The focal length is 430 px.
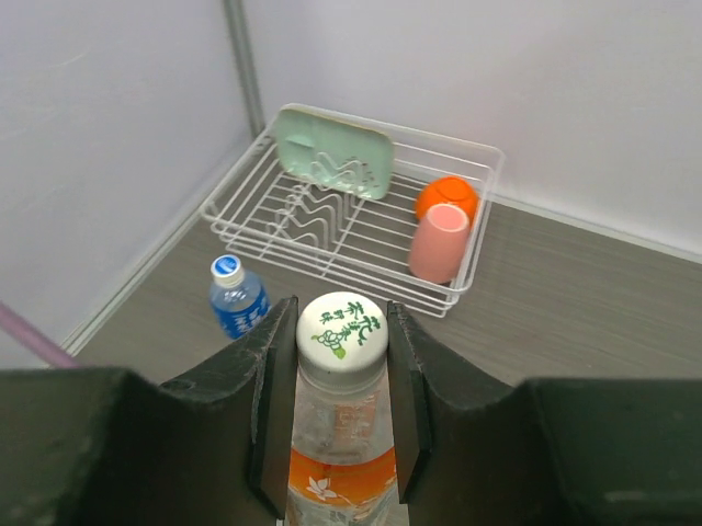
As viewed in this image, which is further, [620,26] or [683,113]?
[683,113]

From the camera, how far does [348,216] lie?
0.759m

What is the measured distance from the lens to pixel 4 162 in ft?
1.679

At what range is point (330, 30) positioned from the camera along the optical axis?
728 millimetres

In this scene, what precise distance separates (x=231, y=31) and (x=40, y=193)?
441mm

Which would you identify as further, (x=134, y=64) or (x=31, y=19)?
(x=134, y=64)

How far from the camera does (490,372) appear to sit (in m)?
0.597

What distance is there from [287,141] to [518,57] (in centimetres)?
39.8

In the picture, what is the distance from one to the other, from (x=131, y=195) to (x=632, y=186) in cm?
82.9

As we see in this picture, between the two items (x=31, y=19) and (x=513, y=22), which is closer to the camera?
(x=31, y=19)

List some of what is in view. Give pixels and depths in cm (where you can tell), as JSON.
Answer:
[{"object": "green dish", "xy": [332, 153], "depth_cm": 75.6}, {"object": "white wire dish rack", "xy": [329, 225]}, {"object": "orange cup", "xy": [446, 197]}, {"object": "orange-drink bottle", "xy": [342, 460], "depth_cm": 16.3}, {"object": "pink cup", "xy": [438, 243], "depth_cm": 59.9}, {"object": "blue-label bottle", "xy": [237, 296], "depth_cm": 46.9}]

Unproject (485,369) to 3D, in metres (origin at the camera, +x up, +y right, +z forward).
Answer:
(-0.150, 0.186, 0.599)

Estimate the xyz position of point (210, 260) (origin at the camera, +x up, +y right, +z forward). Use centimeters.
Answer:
(0.4, -23.8, 71.6)

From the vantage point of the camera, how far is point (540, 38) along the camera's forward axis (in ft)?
1.981

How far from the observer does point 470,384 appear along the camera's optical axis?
0.079 meters

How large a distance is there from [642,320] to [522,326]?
18.5 cm

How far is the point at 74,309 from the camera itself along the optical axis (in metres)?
0.676

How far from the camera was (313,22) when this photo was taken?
28.78 inches
